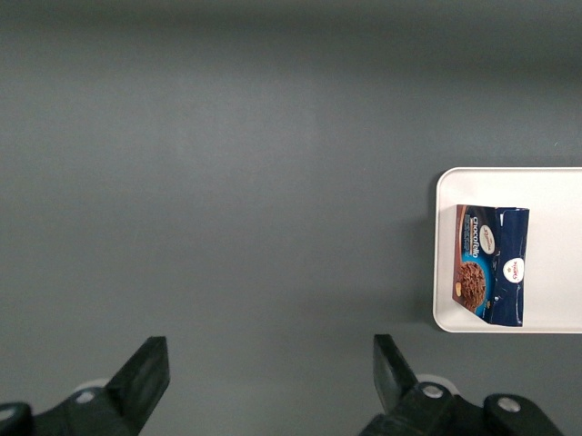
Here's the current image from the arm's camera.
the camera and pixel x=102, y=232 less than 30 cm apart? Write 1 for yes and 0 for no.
0
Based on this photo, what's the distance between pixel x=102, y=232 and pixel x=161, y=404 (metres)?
0.268 m
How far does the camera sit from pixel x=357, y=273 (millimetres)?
485 mm
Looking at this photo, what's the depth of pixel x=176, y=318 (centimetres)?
49.9 cm
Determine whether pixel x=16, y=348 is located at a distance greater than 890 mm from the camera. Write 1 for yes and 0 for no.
0
